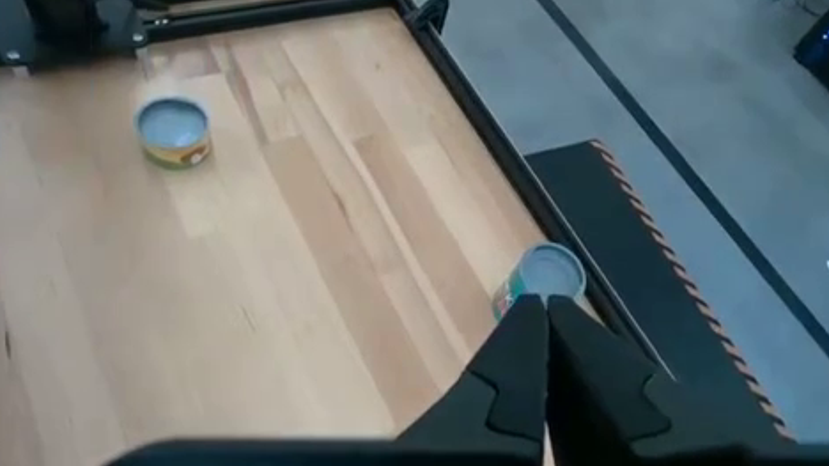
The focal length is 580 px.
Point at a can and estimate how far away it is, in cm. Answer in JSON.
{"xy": [174, 133], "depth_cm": 54.1}
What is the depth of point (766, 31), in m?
2.750
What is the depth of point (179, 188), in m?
0.547
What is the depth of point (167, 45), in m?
0.628
